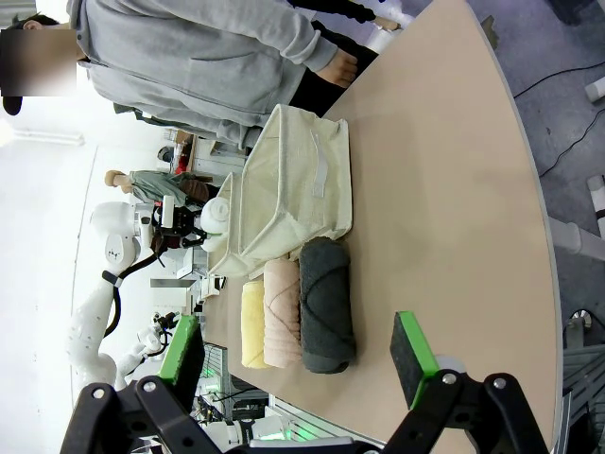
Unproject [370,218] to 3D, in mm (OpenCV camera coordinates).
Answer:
(101, -23, 513)

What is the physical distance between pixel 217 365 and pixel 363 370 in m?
1.92

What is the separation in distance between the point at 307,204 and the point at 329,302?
5.95 inches

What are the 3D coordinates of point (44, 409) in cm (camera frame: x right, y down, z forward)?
(-360.5, 244.3, 333.9)

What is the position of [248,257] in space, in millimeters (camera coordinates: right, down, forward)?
(-127, 55, 782)

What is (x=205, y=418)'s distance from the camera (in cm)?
219.1

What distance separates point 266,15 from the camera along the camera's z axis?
52.5cm

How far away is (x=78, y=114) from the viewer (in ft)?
13.62

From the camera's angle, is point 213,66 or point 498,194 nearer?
point 498,194

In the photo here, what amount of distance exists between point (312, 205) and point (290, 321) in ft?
0.83

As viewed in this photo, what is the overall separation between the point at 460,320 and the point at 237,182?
616 mm

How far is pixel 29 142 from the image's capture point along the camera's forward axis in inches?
167.91

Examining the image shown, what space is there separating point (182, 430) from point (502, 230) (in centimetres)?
32.5

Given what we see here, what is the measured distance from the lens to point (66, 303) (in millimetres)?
4034

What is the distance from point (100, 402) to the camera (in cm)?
8.1

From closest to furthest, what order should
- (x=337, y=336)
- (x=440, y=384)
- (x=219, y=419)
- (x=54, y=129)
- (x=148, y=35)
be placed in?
(x=440, y=384) < (x=337, y=336) < (x=148, y=35) < (x=219, y=419) < (x=54, y=129)

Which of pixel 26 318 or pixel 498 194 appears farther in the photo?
pixel 26 318

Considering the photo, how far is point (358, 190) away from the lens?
54.9 cm

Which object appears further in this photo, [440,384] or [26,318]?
[26,318]

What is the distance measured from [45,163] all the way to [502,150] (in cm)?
605.1

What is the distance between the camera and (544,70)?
98.6cm

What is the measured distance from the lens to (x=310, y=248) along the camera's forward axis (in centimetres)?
53.4

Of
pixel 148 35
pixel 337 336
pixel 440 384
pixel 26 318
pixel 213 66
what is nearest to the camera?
pixel 440 384
